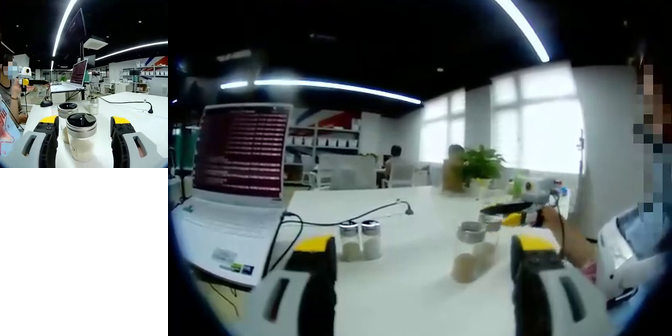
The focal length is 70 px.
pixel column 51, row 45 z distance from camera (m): 3.03
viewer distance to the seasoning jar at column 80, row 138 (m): 0.09
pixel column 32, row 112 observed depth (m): 0.34
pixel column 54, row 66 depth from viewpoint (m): 4.88
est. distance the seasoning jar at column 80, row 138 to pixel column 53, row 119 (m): 0.05
